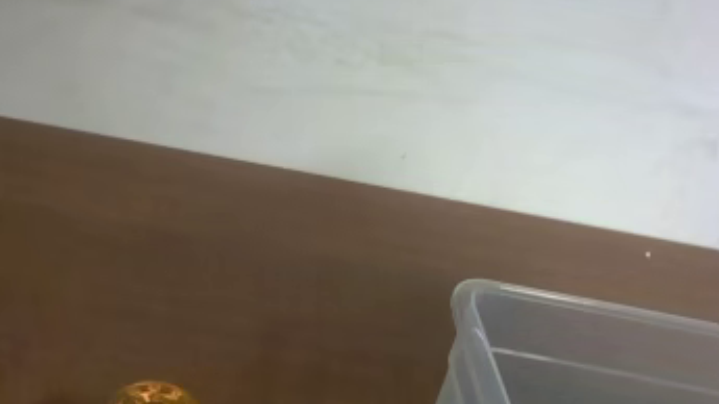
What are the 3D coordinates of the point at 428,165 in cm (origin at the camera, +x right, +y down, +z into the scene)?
(6.0, -3.3, 64.4)

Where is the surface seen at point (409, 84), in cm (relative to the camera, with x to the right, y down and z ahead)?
(4.0, -10.1, 60.8)

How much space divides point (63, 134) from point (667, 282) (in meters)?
0.538

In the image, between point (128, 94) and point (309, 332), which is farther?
point (128, 94)

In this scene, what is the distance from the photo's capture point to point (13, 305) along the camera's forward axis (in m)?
0.358

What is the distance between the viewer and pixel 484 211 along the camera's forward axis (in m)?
0.654

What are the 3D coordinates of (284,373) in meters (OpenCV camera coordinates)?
(-0.042, 0.096, 0.372)

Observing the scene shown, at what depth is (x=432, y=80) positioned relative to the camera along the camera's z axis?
0.610 meters

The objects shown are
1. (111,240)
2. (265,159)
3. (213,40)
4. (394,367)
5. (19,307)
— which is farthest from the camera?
(265,159)

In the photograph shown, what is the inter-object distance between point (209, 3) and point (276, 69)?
0.258 ft

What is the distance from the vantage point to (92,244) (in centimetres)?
43.4

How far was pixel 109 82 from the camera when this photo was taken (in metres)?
0.577

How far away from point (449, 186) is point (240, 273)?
0.880ft

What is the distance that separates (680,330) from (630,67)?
358mm

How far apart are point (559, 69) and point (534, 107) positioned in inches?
1.44

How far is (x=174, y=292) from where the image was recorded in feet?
1.347

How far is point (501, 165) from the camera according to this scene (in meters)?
0.651

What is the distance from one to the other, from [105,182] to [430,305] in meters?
0.267

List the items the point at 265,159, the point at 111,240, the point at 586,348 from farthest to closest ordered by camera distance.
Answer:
1. the point at 265,159
2. the point at 111,240
3. the point at 586,348

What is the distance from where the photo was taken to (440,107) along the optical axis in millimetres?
621

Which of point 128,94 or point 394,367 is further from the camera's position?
point 128,94

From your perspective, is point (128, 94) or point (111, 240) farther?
point (128, 94)

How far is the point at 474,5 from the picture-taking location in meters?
0.586
